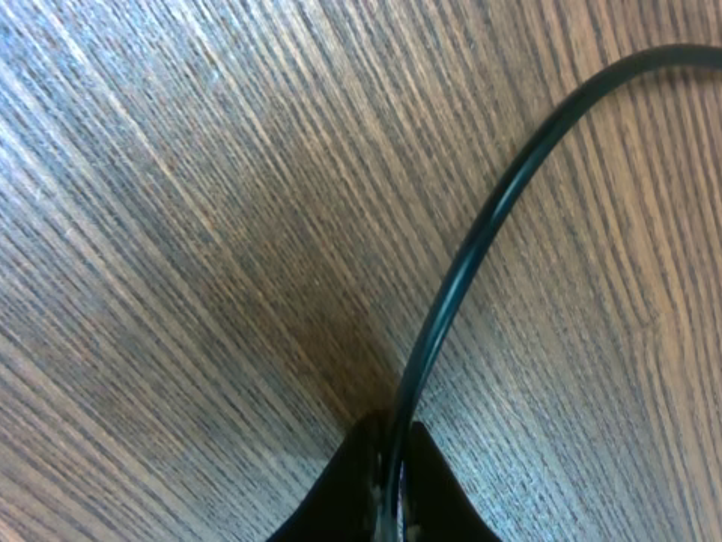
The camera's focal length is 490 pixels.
| depth of the spot at pixel [685, 414] (centimetres) | 11.0 |
| depth of the spot at pixel [21, 270] (centimetres) | 7.8 |
| depth of the spot at pixel [498, 372] (centimetres) | 9.8 |
| depth of the spot at pixel [279, 255] (centimetres) | 8.4 |
| depth of the spot at pixel [706, 197] (centimetres) | 9.4 |
| depth of the spot at pixel [185, 408] (centimetres) | 9.0 |
| depth to the spot at pixel [649, 246] (centimetres) | 9.5 |
